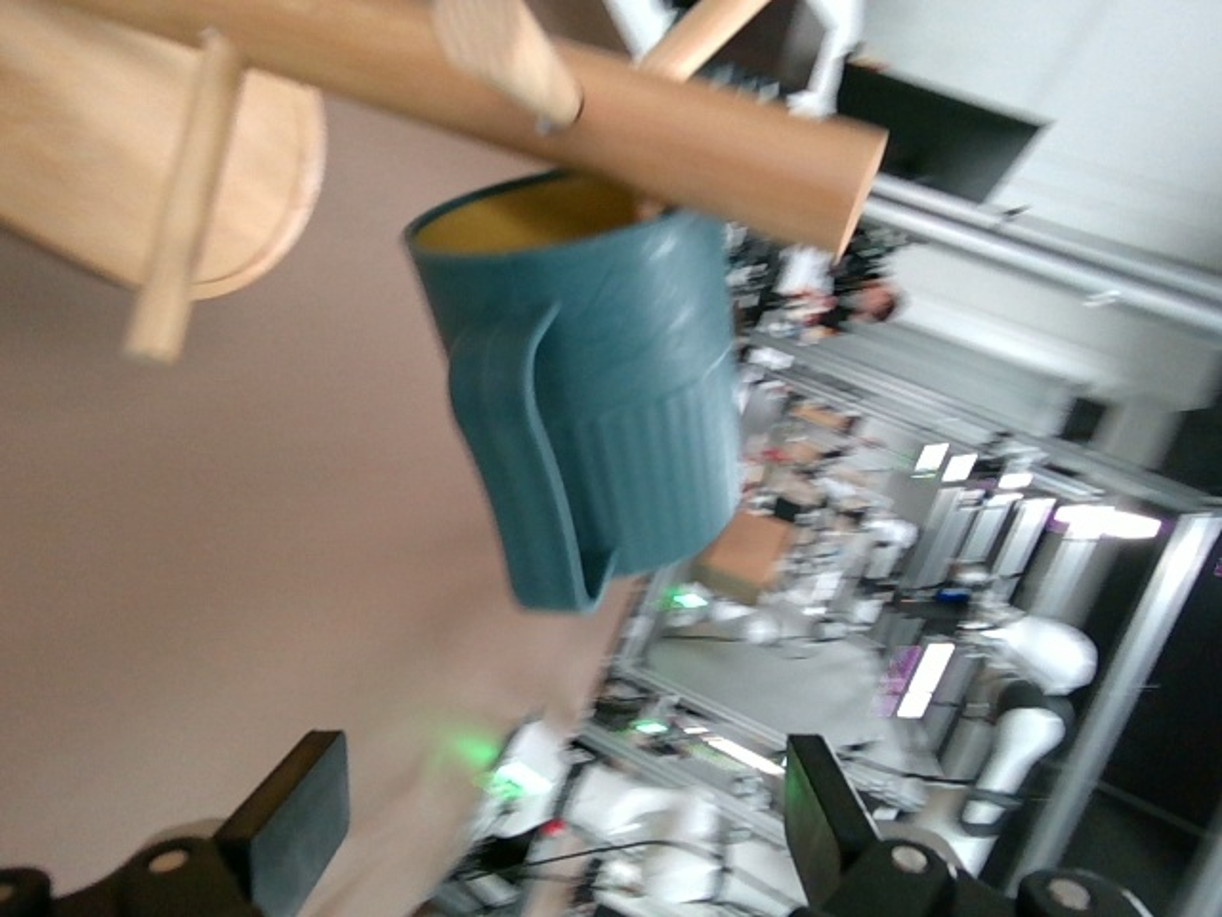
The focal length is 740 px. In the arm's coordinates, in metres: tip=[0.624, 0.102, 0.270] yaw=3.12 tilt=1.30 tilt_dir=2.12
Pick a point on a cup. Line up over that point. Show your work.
Cup: pixel (590, 402)
Going straight down, the gripper lands: left of the image
Gap right in the image: about 0.066 m
Gap up in the image: about 0.029 m
Image right, in the arm's axes = (cos(yaw), sin(yaw)) = (cos(3.12), sin(3.12)) = (-1.000, 0.022)
Image up, in the arm's axes = (-sin(yaw), cos(yaw)) = (-0.022, -1.000)
Move = gap right * image right + gap up * image up = 0.066 * (-1.000, 0.022) + 0.029 * (-0.022, -1.000) = (-0.067, -0.028) m
Goal = tip + move = (0.624, 0.102) + (-0.067, -0.028) = (0.557, 0.074) m
Distance to move = sqrt((-0.067)^2 + (-0.028)^2) = 0.073 m
Lined up already (within 0.02 m)? 0.073 >= 0.02, so no
